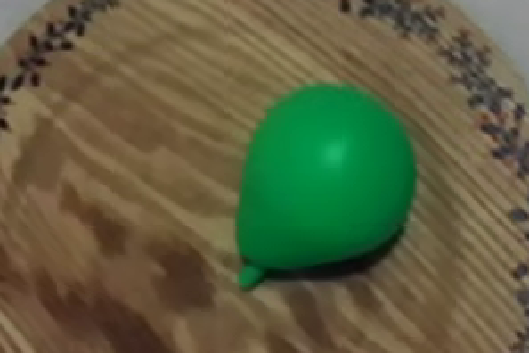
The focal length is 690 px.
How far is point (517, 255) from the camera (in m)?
0.281
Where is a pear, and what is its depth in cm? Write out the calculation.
Pixel: (326, 179)
Opposite edges: (325, 84), (325, 264)
Apparent size = 264 - 84 = 180 px
Actual size: about 7.2 cm
Depth = focal length * actual size / apparent size = 690 * 7.2 / 180 = 27.6 cm
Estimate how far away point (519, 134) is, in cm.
28.6
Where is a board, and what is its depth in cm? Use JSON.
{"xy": [105, 295], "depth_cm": 33.1}
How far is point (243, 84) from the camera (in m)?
0.331
